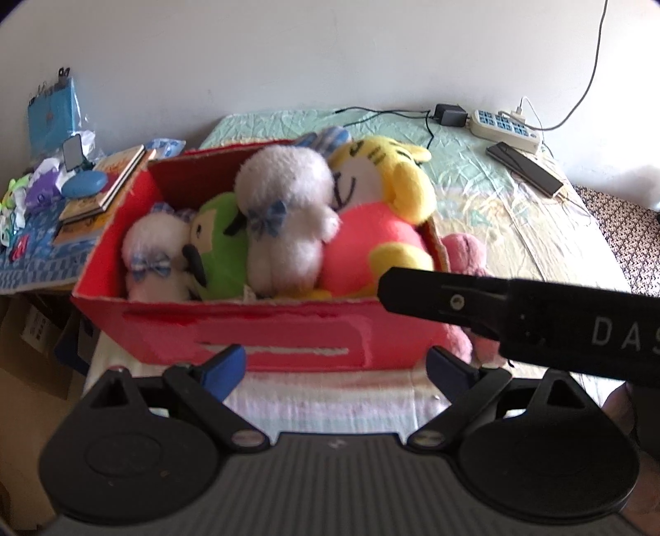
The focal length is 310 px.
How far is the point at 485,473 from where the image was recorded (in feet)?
0.15

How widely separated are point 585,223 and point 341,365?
489mm

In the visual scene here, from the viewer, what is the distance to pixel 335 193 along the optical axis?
24.4 cm

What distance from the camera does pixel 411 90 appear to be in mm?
584

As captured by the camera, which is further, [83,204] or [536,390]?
[83,204]

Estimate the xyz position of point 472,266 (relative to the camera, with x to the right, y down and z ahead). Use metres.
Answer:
(0.137, -0.009, 0.302)

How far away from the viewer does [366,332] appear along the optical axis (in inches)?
8.34

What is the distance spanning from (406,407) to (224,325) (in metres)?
0.17

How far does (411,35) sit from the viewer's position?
0.48 m

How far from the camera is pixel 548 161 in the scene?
526 millimetres

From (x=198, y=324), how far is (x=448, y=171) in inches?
17.70

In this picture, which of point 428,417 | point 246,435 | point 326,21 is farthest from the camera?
point 326,21

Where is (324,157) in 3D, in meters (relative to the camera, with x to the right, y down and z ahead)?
(-0.014, -0.103, 0.257)

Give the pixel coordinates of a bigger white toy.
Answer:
(285, 215)

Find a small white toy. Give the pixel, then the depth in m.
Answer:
(155,252), 0.239 m

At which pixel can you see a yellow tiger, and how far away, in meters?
(384, 194), 0.225 meters

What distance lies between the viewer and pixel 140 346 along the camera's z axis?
0.781ft

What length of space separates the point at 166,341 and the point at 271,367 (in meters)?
0.10

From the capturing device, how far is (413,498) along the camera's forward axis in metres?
0.04

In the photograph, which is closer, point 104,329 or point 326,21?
point 104,329
